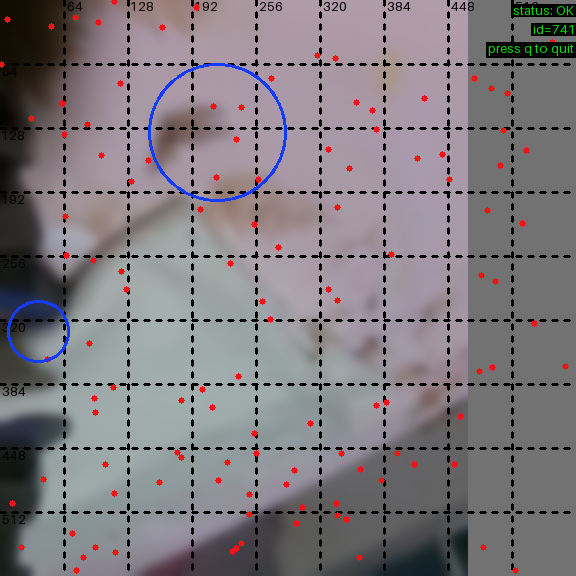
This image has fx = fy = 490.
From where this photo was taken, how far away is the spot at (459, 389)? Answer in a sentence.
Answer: The distance between the lens and the spot at (459, 389) is 0.426 meters.
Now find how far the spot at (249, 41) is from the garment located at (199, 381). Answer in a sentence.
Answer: Between the garment located at (199, 381) and the spot at (249, 41), the distance is 0.137 meters.
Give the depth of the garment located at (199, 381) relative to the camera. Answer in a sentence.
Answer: The garment located at (199, 381) lies at roughly 0.198 meters from the camera.
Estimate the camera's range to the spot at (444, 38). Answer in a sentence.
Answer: The image puts the spot at (444, 38) at a depth of 0.118 meters.
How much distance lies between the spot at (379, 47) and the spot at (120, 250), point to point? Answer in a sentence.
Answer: The distance of the spot at (379, 47) from the spot at (120, 250) is about 0.092 meters.
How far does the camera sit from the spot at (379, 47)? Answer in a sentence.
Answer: The depth of the spot at (379, 47) is 0.115 meters.
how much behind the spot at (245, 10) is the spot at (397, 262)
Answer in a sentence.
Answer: Depth-wise, the spot at (397, 262) exceeds the spot at (245, 10) by 0.108 meters.
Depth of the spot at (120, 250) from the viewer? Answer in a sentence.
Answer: From where the picture was taken, the spot at (120, 250) is about 0.134 meters away.
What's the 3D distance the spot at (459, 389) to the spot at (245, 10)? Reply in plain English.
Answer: Straight-line distance, the spot at (459, 389) to the spot at (245, 10): 0.422 meters.
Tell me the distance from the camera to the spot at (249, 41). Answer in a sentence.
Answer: The camera is separated from the spot at (249, 41) by 0.103 meters.
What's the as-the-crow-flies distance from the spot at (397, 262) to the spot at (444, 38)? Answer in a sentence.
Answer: The spot at (397, 262) and the spot at (444, 38) sit about 0.106 meters from each other.
